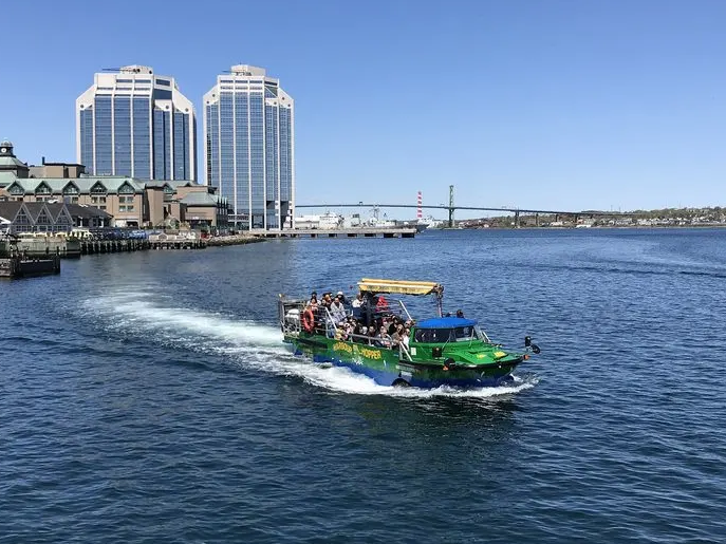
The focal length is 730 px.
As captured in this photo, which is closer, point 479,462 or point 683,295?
point 479,462

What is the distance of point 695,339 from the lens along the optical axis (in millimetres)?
50878

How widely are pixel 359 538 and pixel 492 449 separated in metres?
8.86

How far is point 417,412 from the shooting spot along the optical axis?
31.8m

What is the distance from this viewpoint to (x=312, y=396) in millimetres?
35224

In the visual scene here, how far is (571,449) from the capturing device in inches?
1051

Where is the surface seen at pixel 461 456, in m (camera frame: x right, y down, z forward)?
(3.48, 6.56, 25.96)

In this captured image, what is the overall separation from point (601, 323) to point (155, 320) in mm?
36191

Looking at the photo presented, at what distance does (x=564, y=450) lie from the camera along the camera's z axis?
26593mm

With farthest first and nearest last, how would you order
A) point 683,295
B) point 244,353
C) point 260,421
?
point 683,295
point 244,353
point 260,421

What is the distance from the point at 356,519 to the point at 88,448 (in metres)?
12.1

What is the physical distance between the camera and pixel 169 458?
26.0 meters

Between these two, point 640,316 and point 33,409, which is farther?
point 640,316

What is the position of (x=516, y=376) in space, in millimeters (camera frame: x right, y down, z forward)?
(7891, 5399, 37651)

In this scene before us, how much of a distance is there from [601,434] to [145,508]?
56.4 ft

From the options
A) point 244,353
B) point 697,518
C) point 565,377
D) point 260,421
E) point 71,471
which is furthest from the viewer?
point 244,353

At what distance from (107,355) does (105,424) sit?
16.3m

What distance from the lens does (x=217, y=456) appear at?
85.8ft

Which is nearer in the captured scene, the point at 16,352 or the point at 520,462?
the point at 520,462

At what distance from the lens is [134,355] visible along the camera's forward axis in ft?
150

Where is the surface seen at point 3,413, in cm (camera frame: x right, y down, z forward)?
(-1583, 624, 3199)

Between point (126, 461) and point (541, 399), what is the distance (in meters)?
18.5

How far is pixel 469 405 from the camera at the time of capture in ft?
107
